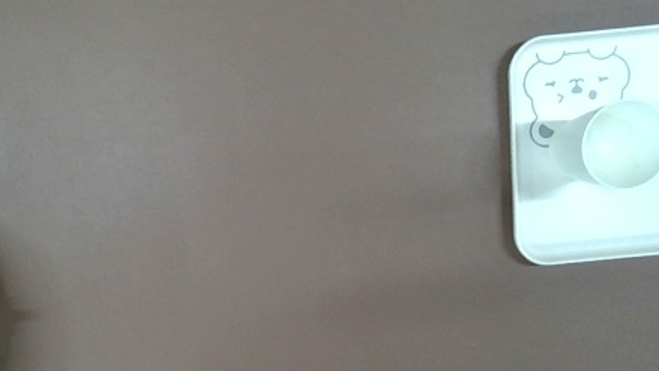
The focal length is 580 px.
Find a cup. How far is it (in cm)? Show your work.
Location: (617, 147)
Edges: (610, 104), (610, 187)
Size in the image = 187 − 104 = 83 px
Physical size ≈ 7.3 cm
Depth = focal length × physical size ÷ size in the image = 580 × 7.3 ÷ 83 = 51.0 cm
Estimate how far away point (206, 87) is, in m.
0.57
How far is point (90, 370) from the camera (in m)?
0.61
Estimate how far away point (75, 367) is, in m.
0.61
